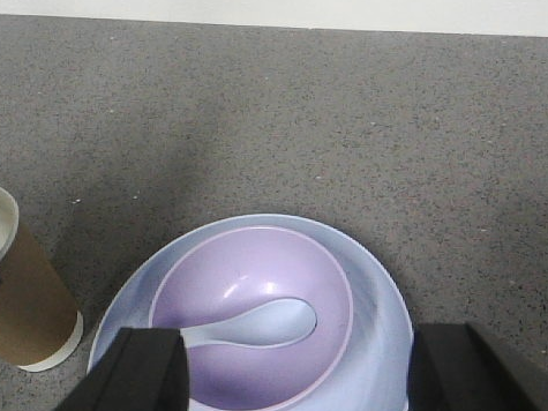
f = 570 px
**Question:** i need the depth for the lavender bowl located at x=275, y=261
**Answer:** 16.5in or so.

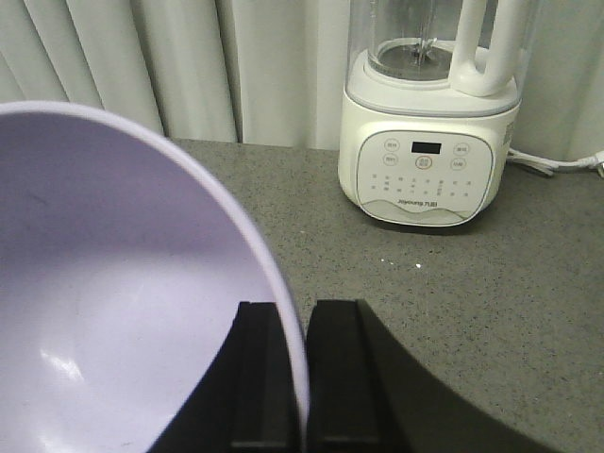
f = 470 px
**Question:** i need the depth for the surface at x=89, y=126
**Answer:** 4.5in or so.

